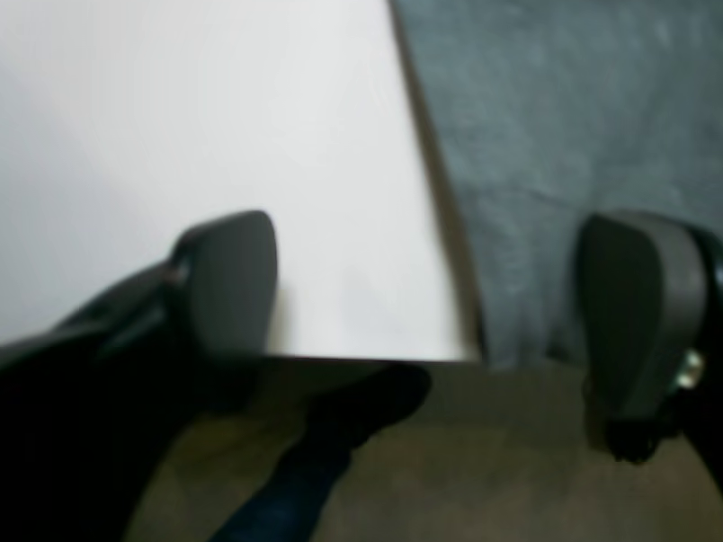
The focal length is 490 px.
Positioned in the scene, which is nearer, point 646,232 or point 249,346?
point 646,232

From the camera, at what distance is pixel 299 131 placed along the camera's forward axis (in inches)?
5.38

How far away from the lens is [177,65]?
140 mm

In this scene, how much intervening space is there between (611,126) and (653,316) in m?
0.05

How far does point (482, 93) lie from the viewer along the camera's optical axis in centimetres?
10.2

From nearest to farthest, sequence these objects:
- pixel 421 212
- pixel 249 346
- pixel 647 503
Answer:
pixel 249 346
pixel 421 212
pixel 647 503

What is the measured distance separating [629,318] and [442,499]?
0.99 m

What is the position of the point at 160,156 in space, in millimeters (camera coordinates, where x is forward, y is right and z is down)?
(147, -55, -32)

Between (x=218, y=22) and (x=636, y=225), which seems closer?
(x=636, y=225)

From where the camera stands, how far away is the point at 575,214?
0.10 metres

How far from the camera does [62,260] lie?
0.16 m

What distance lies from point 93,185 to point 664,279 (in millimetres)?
151

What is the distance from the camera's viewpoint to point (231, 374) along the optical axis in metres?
0.09

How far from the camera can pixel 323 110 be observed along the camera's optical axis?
134 millimetres

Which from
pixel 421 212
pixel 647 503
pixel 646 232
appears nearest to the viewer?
pixel 646 232

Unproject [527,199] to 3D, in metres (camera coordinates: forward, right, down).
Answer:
(0.099, 0.035, -0.015)

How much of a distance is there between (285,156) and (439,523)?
1001 mm

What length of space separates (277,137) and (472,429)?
876 mm

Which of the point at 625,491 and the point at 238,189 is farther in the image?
the point at 625,491

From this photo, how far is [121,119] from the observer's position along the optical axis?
0.15 m

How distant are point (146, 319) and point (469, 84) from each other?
7.6cm

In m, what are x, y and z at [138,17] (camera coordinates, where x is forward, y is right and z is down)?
(0.139, -0.058, -0.067)

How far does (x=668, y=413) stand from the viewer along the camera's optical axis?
7.3 cm
